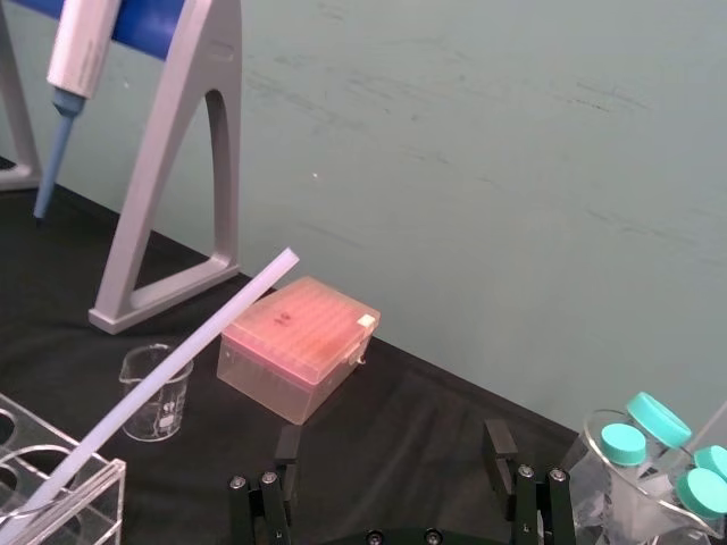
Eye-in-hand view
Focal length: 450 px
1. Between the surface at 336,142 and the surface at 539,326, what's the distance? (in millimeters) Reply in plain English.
Straight-line distance, the surface at 336,142 to the surface at 539,326: 423 millimeters.
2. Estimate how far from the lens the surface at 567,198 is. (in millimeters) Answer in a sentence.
Looking through the camera, the surface at 567,198 is about 614 millimeters away.
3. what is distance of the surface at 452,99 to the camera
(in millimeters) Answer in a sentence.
From the lens, the surface at 452,99 is about 624 millimeters away.
